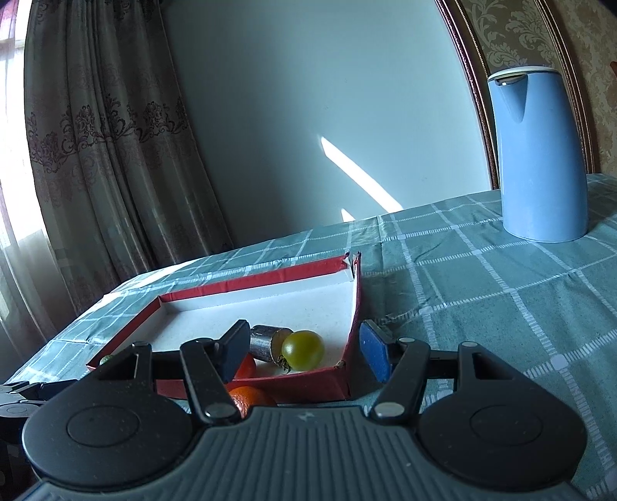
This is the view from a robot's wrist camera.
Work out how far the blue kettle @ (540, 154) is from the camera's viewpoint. The camera is 25.0 cm from the blue kettle @ (540, 154).
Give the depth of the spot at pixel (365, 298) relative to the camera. It's 31.4 cm away.
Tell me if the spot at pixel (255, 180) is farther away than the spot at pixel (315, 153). yes
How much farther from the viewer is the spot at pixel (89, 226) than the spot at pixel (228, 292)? 45.4 cm behind.
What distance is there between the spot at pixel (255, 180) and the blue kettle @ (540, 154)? My estimate is 115.9 cm.
